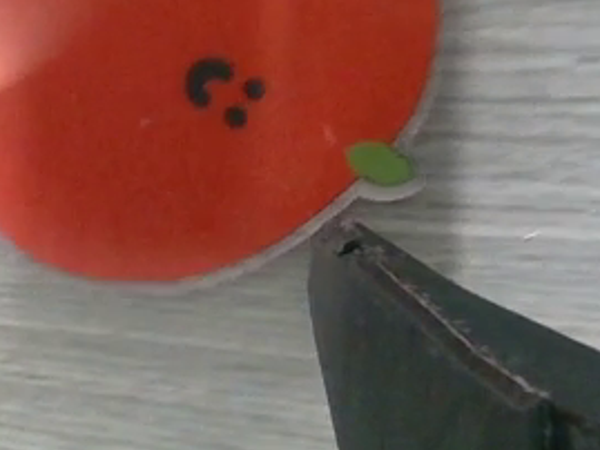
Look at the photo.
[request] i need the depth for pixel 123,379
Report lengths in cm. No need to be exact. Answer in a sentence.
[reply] Pixel 123,379 is at a depth of 17 centimeters.
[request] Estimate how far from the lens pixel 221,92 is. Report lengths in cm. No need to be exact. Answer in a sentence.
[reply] Seen from the camera, pixel 221,92 lies at a depth of 15 centimeters.
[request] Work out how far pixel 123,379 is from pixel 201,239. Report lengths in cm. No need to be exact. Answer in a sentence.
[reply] Taking depth into account, pixel 123,379 and pixel 201,239 are 3 centimeters apart.
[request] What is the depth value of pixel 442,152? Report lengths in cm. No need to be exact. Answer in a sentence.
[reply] Pixel 442,152 lies at roughly 15 centimeters from the camera.
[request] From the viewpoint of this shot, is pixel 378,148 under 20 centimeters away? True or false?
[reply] true
